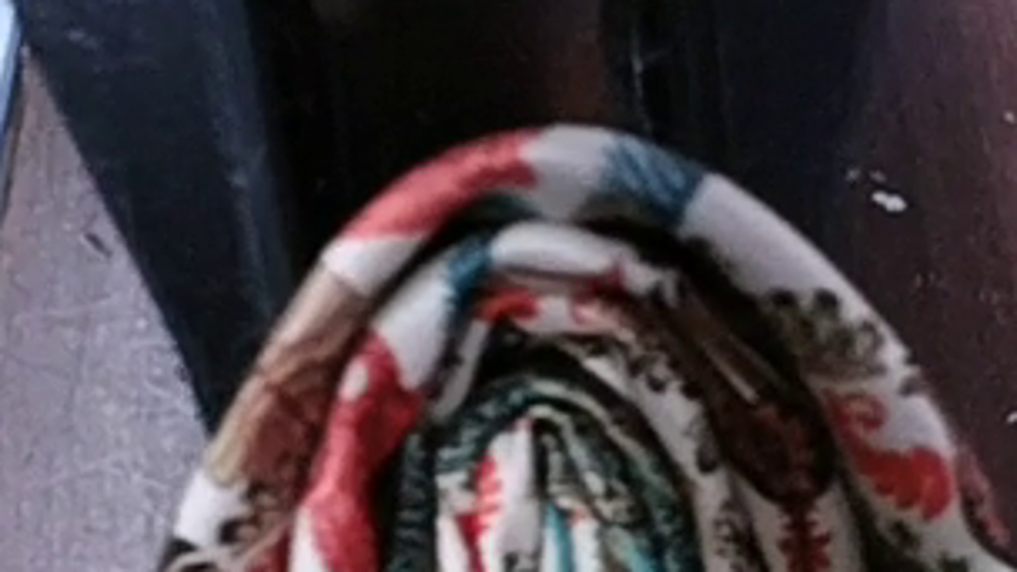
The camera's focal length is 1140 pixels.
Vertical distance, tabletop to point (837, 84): 68mm.
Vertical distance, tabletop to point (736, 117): 67mm.
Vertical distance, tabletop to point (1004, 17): 0mm.
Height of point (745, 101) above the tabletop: 68mm.
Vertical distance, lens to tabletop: 136mm.
